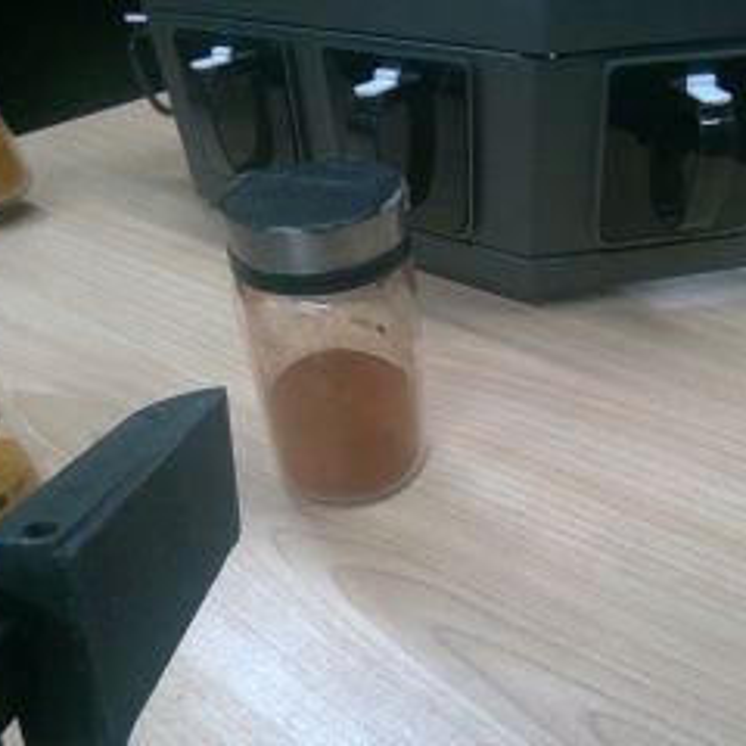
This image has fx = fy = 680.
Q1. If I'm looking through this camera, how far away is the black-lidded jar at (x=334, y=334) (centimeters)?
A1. 23.5

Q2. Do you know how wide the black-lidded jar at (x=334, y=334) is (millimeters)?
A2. 62

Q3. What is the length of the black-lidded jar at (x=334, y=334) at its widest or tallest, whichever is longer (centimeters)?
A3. 13.3

